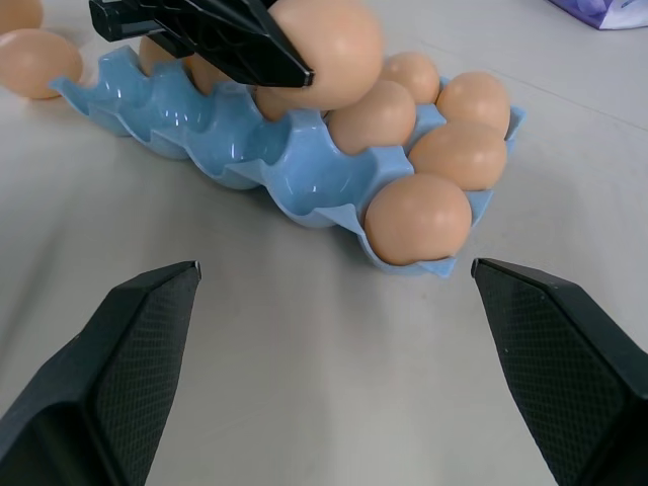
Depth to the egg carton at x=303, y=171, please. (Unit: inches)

Close to 7.6in.

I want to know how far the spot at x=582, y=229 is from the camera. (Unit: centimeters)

The spot at x=582, y=229 sits about 21.3cm away.

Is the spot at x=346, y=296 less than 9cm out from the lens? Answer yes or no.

No

